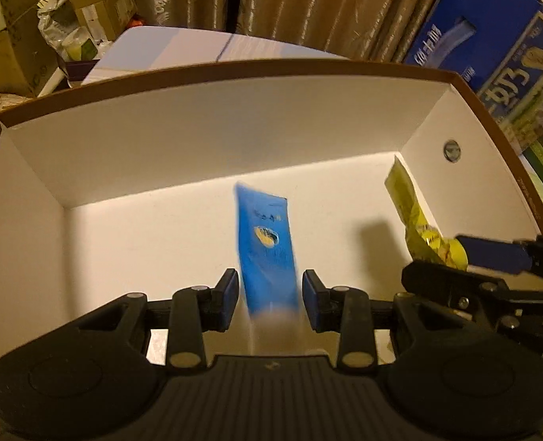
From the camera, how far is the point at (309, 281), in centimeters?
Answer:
12.8 cm
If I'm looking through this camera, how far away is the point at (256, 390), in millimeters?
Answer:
53 mm
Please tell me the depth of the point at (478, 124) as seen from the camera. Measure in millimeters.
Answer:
190 mm
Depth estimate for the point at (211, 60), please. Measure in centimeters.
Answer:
31.6 cm
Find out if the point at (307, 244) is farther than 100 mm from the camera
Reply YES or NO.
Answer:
YES
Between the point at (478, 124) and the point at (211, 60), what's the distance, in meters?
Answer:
0.300 m
